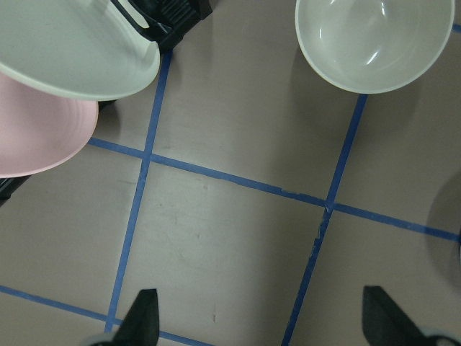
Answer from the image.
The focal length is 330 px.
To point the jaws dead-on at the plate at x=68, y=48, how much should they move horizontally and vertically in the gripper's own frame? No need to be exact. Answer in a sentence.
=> The end effector points straight at the plate at x=68, y=48 after shifting 17 cm left and 16 cm up.
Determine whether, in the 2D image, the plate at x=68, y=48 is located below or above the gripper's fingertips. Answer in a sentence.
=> In the 2D image, the plate at x=68, y=48 is above the gripper's fingertips.
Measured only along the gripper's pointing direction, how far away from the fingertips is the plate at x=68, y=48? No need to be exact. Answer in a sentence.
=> The axial distance from the jaws to the plate at x=68, y=48 is 17 cm.
